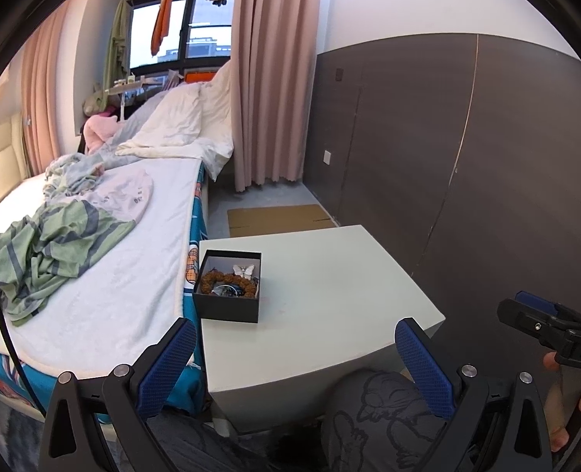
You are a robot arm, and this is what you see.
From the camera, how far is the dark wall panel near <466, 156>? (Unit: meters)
0.605 m
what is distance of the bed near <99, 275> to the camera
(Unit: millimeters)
394 mm
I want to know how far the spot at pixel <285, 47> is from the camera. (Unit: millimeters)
1355 mm
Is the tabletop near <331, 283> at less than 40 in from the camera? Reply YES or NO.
YES
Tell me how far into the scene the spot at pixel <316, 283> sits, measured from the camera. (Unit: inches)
18.1 in
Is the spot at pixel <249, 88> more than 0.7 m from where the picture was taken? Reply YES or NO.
YES
